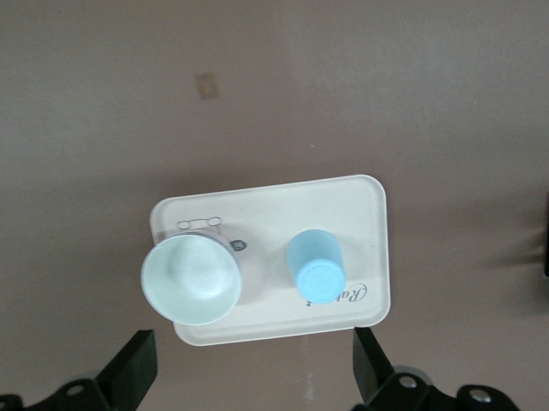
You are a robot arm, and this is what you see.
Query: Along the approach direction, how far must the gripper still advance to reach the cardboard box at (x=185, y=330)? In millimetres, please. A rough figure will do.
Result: Not found
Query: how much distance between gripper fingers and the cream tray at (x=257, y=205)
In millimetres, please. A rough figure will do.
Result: Roughly 280mm
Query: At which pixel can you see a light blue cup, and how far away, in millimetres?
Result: (x=316, y=265), 364mm
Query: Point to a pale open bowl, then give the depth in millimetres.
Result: (x=190, y=279), 441mm
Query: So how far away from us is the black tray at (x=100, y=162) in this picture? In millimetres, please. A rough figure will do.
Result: Black tray not found
